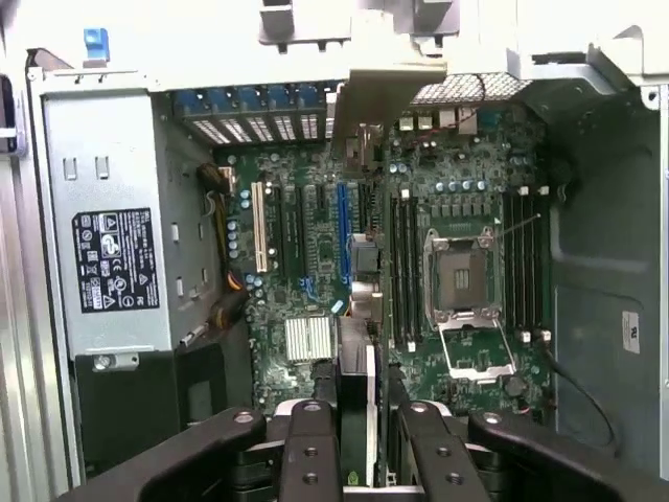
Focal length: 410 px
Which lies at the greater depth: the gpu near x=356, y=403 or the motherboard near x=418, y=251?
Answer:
the motherboard
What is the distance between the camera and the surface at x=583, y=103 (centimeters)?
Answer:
about 30.0 centimeters
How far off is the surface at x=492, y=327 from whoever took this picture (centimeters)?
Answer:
about 40.9 centimeters
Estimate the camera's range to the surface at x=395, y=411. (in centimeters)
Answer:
about 11.3 centimeters
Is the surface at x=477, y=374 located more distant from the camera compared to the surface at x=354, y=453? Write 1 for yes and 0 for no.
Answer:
1
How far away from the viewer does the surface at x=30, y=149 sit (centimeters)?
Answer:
about 25.4 centimeters
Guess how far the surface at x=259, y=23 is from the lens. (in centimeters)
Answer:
about 40.4 centimeters
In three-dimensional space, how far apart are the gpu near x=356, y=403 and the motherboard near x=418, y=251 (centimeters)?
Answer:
about 30.2 centimeters
